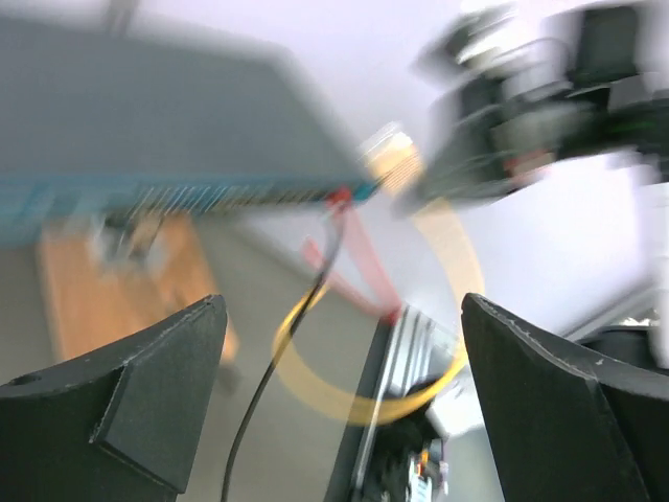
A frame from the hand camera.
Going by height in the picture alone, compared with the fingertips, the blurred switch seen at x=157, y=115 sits higher.
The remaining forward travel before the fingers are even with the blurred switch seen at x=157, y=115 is 27 centimetres.
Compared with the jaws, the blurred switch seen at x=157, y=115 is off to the left.
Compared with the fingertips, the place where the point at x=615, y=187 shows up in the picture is higher.
